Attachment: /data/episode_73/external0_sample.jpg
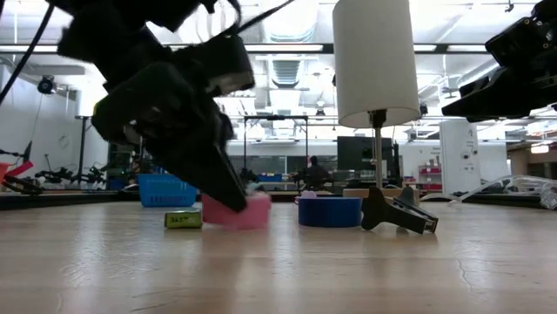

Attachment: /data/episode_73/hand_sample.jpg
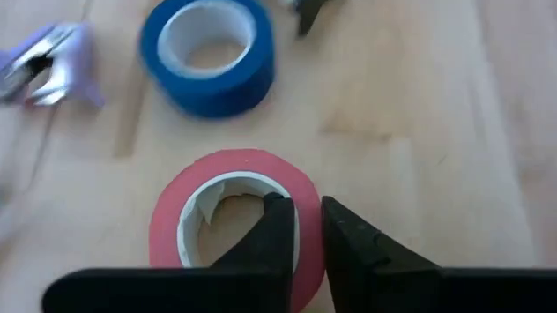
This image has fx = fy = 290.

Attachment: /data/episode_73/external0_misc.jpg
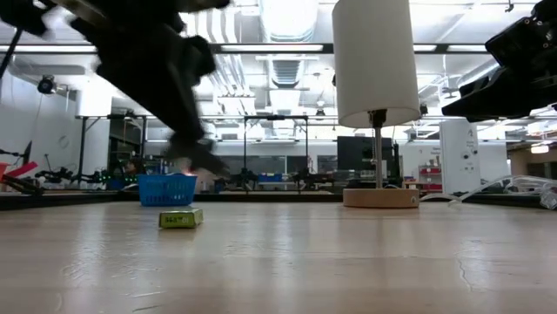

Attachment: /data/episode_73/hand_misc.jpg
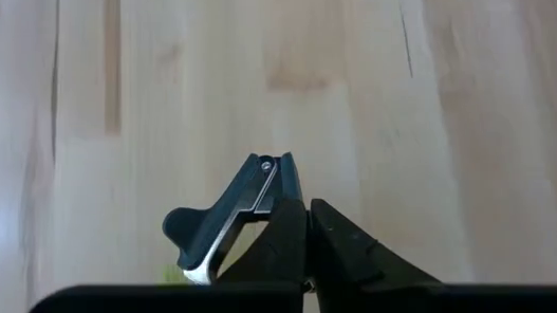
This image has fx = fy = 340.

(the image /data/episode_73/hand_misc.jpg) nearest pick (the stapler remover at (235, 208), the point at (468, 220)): The stapler remover at (235, 208)
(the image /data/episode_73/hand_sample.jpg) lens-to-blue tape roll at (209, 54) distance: 16 cm
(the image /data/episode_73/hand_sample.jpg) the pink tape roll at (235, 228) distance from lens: 13 cm
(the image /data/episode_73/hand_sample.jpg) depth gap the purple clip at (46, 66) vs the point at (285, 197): 4 cm
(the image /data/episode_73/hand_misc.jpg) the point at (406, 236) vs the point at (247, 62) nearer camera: The point at (406, 236)
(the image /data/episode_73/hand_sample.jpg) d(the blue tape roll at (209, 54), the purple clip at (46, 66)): 8 cm
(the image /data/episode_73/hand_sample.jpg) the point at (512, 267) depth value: 12 cm
